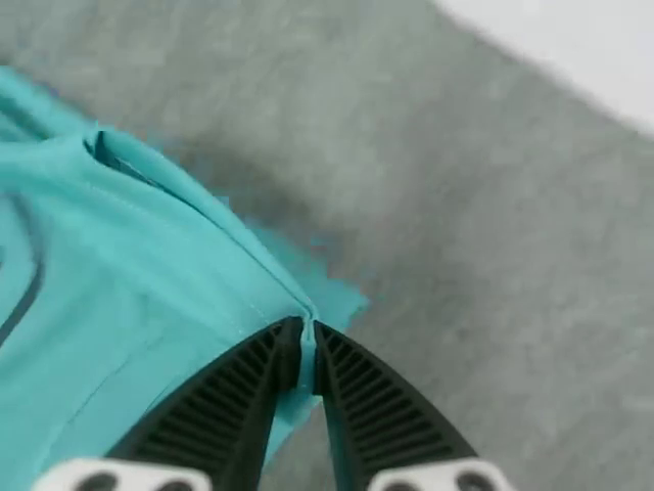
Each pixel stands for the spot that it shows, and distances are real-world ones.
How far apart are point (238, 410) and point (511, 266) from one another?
7.79 inches

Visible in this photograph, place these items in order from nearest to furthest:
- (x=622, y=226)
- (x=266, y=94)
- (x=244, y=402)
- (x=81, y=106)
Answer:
(x=244, y=402)
(x=81, y=106)
(x=266, y=94)
(x=622, y=226)

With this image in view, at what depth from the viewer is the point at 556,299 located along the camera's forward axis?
0.854 feet

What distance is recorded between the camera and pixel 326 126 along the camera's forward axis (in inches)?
8.75

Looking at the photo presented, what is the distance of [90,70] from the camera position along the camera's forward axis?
0.623 feet

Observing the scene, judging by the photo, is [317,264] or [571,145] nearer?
[317,264]

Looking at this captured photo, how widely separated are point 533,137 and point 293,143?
0.142 m

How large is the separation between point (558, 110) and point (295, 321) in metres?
0.226

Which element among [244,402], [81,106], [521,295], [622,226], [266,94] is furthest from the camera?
[622,226]

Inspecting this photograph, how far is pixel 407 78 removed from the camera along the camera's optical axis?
0.240m

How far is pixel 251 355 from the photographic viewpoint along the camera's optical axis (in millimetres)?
109

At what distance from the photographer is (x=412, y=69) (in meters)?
0.241

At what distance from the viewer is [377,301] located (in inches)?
8.80

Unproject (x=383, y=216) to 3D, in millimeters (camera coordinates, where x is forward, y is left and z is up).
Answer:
(228, -23, 15)

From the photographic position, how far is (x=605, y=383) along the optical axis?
0.881ft

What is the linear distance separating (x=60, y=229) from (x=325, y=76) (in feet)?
0.440

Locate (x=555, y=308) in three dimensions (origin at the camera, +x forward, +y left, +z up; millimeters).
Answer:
(260, -123, -35)

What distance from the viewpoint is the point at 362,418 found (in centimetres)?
9.2

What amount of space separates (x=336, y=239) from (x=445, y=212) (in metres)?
0.062

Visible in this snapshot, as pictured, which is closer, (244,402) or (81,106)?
(244,402)

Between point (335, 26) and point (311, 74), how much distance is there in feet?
0.097

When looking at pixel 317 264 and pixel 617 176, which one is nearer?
pixel 317 264

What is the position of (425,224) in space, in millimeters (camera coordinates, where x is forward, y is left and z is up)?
(236, -46, 11)
